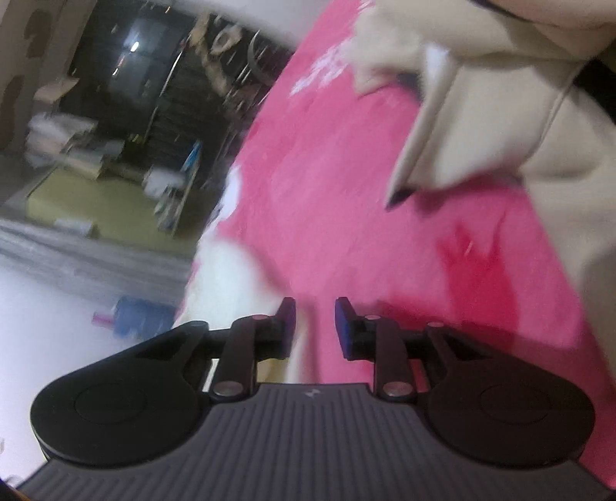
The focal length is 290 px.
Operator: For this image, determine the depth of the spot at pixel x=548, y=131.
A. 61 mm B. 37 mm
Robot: A.
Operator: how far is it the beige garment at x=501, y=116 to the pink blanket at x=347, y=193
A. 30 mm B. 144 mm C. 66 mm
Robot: B.
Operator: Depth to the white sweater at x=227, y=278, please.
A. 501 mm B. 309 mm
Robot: B.
